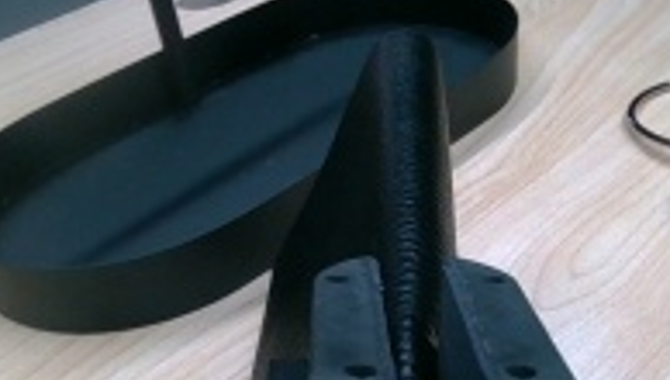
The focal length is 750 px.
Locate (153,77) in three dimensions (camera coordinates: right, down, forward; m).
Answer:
(-0.094, -0.057, 0.399)

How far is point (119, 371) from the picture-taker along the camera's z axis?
25.2cm

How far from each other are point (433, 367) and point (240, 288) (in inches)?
6.84

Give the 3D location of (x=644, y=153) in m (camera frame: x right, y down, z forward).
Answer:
(0.131, -0.015, 0.321)

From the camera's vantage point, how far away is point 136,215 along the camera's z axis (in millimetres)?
334

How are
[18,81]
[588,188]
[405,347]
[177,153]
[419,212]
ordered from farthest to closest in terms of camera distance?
[18,81], [177,153], [588,188], [419,212], [405,347]

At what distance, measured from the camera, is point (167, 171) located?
36.3 centimetres

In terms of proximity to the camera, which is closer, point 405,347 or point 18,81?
point 405,347

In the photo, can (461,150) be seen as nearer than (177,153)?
Yes

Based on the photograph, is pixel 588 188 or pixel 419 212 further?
pixel 588 188

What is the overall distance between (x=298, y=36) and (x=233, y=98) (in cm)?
6.7

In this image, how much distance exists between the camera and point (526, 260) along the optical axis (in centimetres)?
27.2

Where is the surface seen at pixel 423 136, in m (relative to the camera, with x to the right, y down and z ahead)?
(0.022, -0.013, 0.193)

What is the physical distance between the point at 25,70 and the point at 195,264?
302 millimetres

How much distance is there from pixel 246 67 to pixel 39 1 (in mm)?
1376

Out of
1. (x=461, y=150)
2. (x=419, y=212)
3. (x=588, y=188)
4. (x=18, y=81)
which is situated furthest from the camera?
(x=18, y=81)

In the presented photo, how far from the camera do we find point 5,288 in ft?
0.88

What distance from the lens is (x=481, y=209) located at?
0.30 m

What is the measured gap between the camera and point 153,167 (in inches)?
14.50

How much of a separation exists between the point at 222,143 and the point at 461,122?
4.64 inches

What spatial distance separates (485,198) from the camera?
309 mm

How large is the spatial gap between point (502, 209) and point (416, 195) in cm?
13.9

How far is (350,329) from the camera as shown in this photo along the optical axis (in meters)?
0.09
